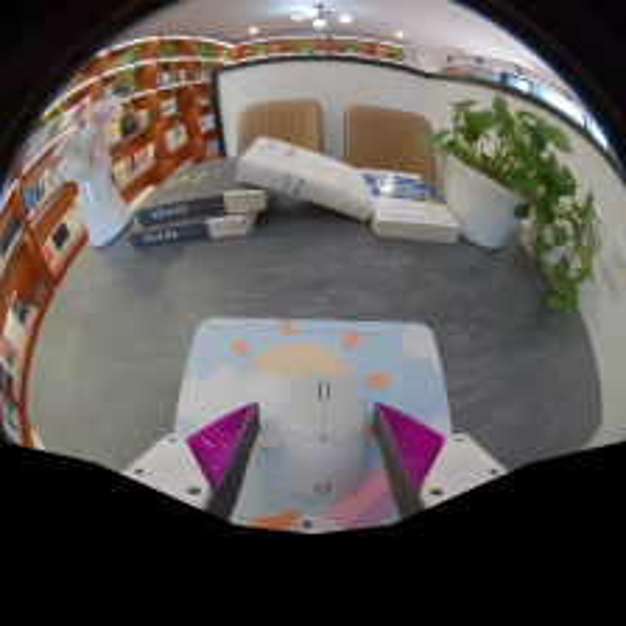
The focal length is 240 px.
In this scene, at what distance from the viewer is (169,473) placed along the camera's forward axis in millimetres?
65

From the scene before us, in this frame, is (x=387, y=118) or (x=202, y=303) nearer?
(x=202, y=303)

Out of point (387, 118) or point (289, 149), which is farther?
point (387, 118)

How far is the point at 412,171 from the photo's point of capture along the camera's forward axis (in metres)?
0.83

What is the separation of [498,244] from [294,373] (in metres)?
0.40

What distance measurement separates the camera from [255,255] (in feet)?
1.04

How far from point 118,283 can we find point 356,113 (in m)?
0.92

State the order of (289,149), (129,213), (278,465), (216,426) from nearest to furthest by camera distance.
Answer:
1. (216,426)
2. (278,465)
3. (289,149)
4. (129,213)

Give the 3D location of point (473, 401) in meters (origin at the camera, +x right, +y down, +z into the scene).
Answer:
(0.161, 0.089, 0.195)

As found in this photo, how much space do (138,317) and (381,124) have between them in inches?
38.75

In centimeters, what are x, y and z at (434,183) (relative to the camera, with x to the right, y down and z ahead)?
(52.4, -56.1, 85.7)

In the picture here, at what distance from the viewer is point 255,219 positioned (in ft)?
1.20

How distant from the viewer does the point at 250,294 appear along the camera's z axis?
27.7 cm

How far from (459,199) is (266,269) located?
32.3cm

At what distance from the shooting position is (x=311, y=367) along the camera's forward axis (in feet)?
0.73

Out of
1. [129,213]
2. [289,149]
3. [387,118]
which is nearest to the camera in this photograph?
[289,149]

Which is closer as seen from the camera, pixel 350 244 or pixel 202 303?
pixel 202 303

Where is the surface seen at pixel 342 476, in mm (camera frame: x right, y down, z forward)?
(20, 113, 139)

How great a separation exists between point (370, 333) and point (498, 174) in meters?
0.34

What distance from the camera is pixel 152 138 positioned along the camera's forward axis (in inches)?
56.25

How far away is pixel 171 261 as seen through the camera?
0.32m

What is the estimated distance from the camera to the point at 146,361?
0.22 m

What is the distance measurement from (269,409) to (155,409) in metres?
0.12
